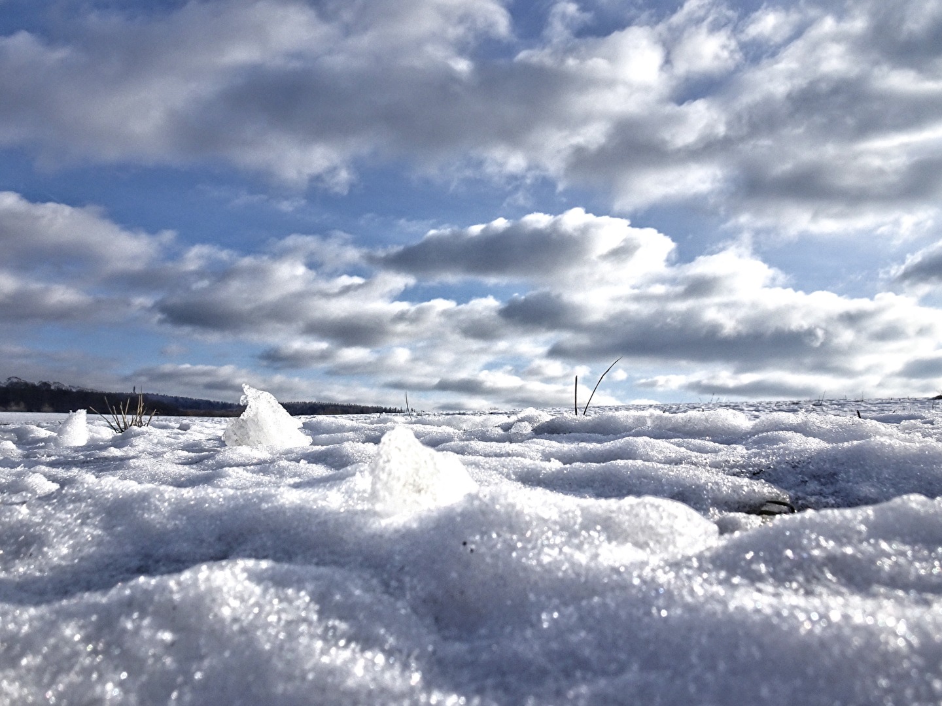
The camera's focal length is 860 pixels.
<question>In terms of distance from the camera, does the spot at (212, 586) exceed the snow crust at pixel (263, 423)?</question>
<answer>no</answer>
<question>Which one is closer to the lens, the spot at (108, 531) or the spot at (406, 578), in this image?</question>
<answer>spot at (406, 578)</answer>
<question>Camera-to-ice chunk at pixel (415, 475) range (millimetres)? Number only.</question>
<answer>552</answer>
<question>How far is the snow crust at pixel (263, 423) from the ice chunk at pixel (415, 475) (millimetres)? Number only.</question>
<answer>408</answer>
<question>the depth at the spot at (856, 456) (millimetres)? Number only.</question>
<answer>656</answer>
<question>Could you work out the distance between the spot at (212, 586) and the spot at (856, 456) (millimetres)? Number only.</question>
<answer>480</answer>
